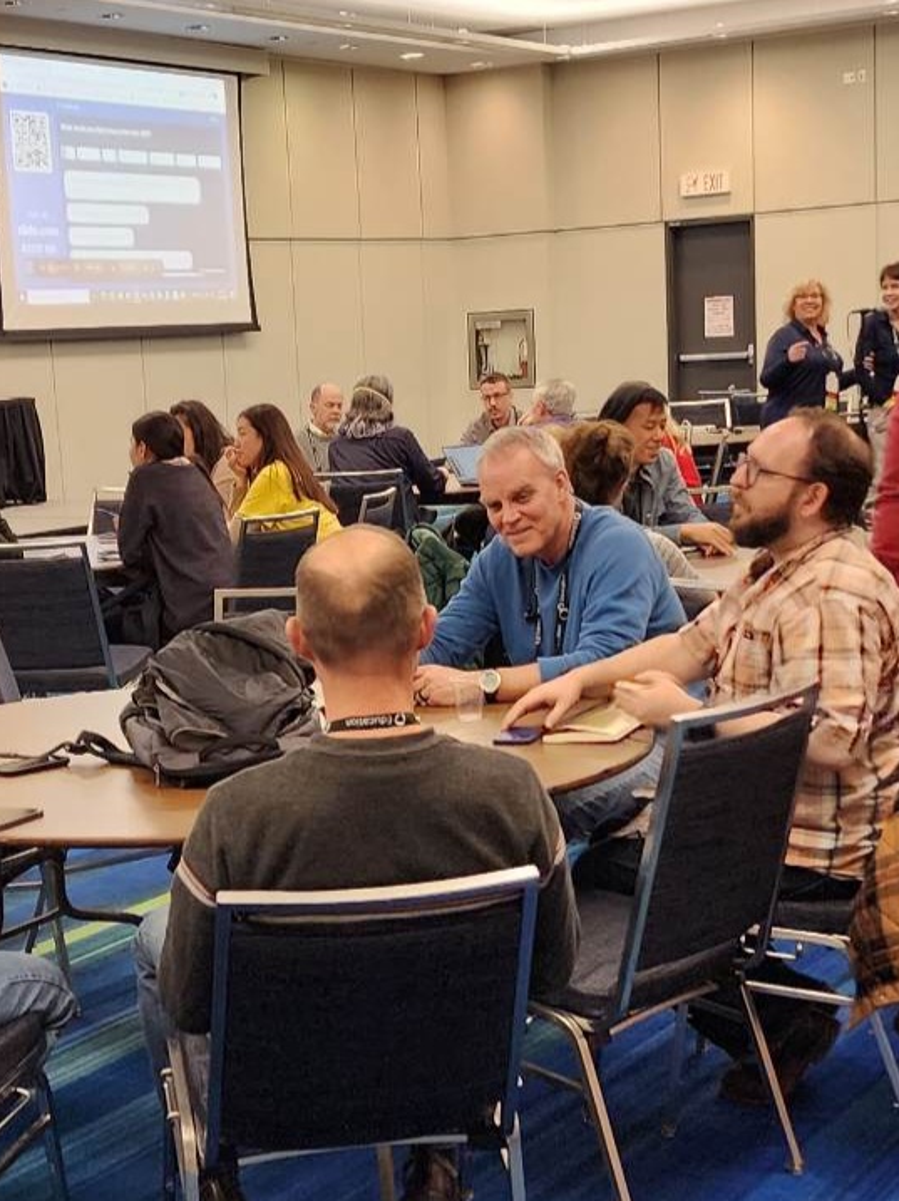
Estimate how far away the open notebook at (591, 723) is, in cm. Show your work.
Endpoints: (552, 731), (640, 729)
Real span ≈ 16.1 cm
Span in pixels = √((640 - 552)² + (731 - 729)²) = 88 px
Focal length ≈ 1660 px
Distance from the camera = focal length × real span / span in pixels = 1660 × 16.1 / 88 = 303.7 cm
